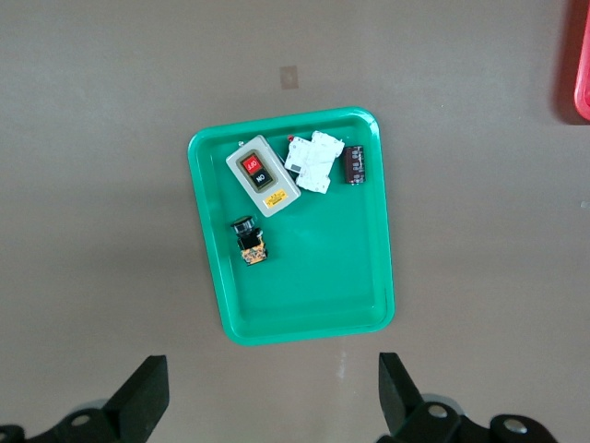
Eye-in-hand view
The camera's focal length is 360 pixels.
Which is nearer to us in this shot, the spot at (50, 360) or the spot at (514, 28)?
The spot at (514, 28).

Depth to the green tray at (292, 225), please. A rough figure will do.
54 centimetres.

What distance is the spot at (108, 204) from the camera at? A rough figure will do.
54 centimetres.

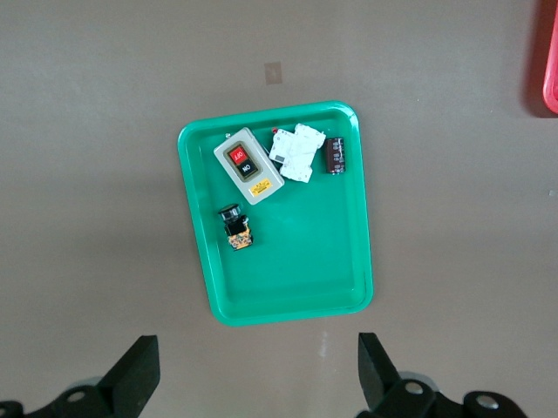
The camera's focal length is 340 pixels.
Which is nearer to us in this shot, the green tray at (289, 279) or the grey switch box at (248, 165)?
The grey switch box.

Depth to the spot at (187, 201), please. A rough figure will do.
54 centimetres.

What distance is the spot at (261, 172) from the camera at? A rough figure will do.
48 centimetres.

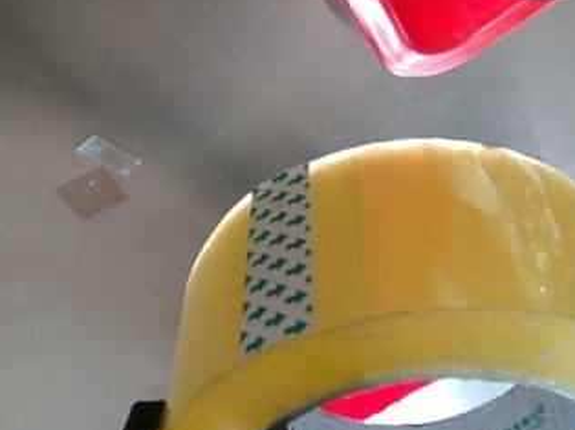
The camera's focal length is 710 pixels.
Which is nearer to us in this shot, the tape at (447, 311) or the spot at (227, 30)?
The tape at (447, 311).

Depth to the spot at (464, 341), please. A rough figure will do.
12 centimetres.

What distance is the spot at (568, 332) from the camera at? A rough figure will do.
12 centimetres.

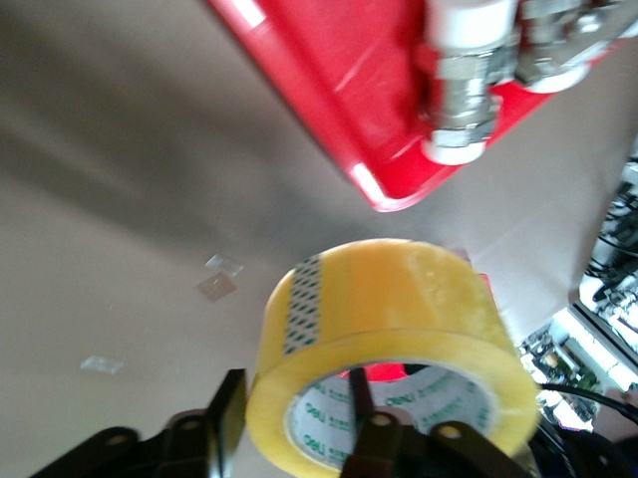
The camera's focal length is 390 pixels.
Which is nearer to us in this shot, the tape at (389, 289) or the spot at (29, 197)?
The tape at (389, 289).

Depth to the spot at (581, 303), please. A rough figure will do.
111 centimetres.

What distance is the spot at (85, 306) from the camera at? A rough figure will do.
25 centimetres.

